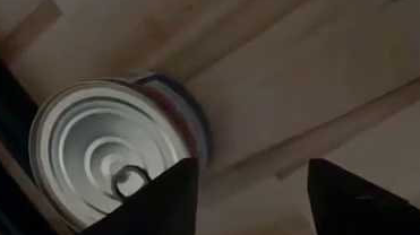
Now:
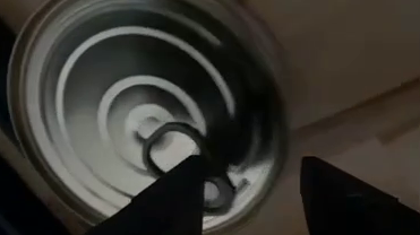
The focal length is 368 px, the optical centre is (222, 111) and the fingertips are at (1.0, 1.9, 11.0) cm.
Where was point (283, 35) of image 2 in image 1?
[212, 105]
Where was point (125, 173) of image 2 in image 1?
[100, 197]
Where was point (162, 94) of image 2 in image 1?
[123, 148]
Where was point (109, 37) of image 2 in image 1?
[91, 114]
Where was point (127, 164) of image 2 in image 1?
[101, 191]
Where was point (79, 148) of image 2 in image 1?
[71, 179]
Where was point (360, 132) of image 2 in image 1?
[263, 170]
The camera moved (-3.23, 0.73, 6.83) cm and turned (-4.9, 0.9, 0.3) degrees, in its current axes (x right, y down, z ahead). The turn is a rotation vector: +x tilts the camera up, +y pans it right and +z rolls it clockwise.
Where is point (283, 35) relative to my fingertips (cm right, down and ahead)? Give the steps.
Same point in image 1: (212, 105)
Lens distortion: small
With the camera's turn undone = (212, 105) rotated by (4.9, -0.9, -0.3) degrees = (206, 73)
Parallax in x = 206 - 283 = -77 px
Pixels from centre = 206 - 222 = -16 px
Depth = (focal length * move right - pixels from centre * move ahead) / parallax = (368 * (-3.23) - (-16) * 6.83) / (-77) = (-1188.64 - (-109.28)) / (-77) = -1079.36 / (-77) = 14.0 cm
Right of the camera = (x - centre x) * depth / focal length = (283 - 222) * 14.0 / 368 = 2.3 cm
Down from the camera = (y - centre y) * depth / focal length = (35 - 111) * 14.0 / 368 = -2.9 cm
From the fingertips = (right, down, depth) - fingertips = (2.3, -2.9, 14.0) - (1.0, 1.9, 11.0) = (1.3, -4.8, 3.0) cm
If I closed now, would that point be between the fingertips? no
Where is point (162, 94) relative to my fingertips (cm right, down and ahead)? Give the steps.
Same point in image 1: (123, 148)
Lens distortion: small
With the camera's turn undone = (123, 148) rotated by (4.9, -0.9, -0.3) degrees = (117, 117)
Parallax in x = 117 - 162 = -45 px
Pixels from centre = 117 - 222 = -105 px
Depth = (focal length * move right - pixels from centre * move ahead) / parallax = (368 * (-3.23) - (-105) * 6.83) / (-45) = (-1188.64 - (-717.15)) / (-45) = -471.49 / (-45) = 10.5 cm
Right of the camera = (x - centre x) * depth / focal length = (162 - 222) * 10.5 / 368 = -1.7 cm
Down from the camera = (y - centre y) * depth / focal length = (94 - 111) * 10.5 / 368 = -0.5 cm
From the fingertips = (right, down, depth) - fingertips = (-1.7, -0.5, 10.5) - (1.0, 1.9, 11.0) = (-2.7, -2.4, -0.5) cm
If I closed now, would that point be between the fingertips? no
